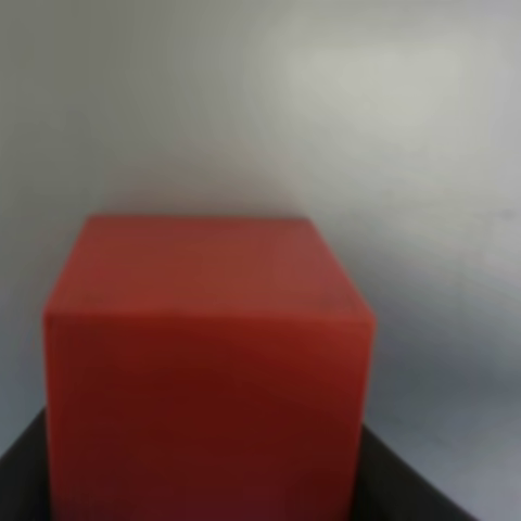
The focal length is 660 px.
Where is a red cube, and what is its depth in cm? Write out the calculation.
Pixel: (208, 341)
Endpoints: (46, 368), (368, 368)
Size in pixels = 368 − 46 = 322 px
True size ≈ 3.9 cm
Depth = focal length × true size ÷ size in pixels = 660 × 3.9 ÷ 322 = 8.0 cm
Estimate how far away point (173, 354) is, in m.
0.078
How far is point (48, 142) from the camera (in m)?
0.113
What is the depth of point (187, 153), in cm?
11.3
